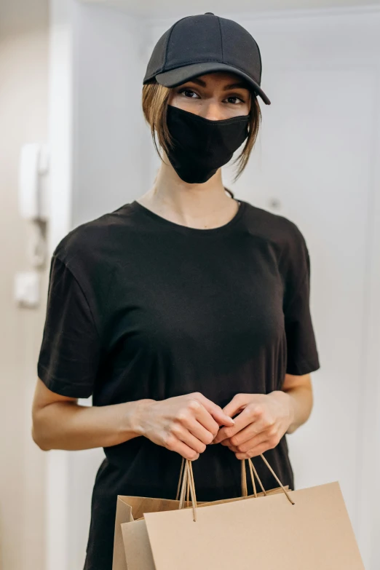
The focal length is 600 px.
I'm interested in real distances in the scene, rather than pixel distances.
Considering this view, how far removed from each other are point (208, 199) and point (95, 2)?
795 millimetres

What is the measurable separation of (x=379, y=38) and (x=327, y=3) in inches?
6.5

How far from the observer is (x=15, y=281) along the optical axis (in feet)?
5.96

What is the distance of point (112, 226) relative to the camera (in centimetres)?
106

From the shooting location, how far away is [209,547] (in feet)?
2.76

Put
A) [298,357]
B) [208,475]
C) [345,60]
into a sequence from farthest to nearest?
1. [345,60]
2. [298,357]
3. [208,475]

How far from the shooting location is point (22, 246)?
5.87 feet

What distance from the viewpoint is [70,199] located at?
1601 millimetres

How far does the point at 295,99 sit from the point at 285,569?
1.21 m

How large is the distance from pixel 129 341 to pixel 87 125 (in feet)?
2.69

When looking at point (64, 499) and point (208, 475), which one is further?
point (64, 499)

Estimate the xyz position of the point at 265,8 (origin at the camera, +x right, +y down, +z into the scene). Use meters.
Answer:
(0.20, -0.73, 1.59)

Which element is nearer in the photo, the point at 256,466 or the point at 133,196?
the point at 256,466

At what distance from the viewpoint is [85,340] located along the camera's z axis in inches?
40.3

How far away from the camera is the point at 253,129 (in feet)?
3.48

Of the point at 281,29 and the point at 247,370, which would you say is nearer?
the point at 247,370

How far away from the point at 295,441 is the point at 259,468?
2.28 feet

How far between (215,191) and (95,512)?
0.63 m

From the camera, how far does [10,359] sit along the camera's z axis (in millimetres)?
1847

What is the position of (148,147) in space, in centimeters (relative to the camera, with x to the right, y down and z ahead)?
(-13, -42, 181)

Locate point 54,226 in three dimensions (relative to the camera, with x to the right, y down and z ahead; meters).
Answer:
(-0.37, -0.16, 1.64)

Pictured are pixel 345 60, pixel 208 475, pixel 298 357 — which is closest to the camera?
pixel 208 475

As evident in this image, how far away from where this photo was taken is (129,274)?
1.01 meters
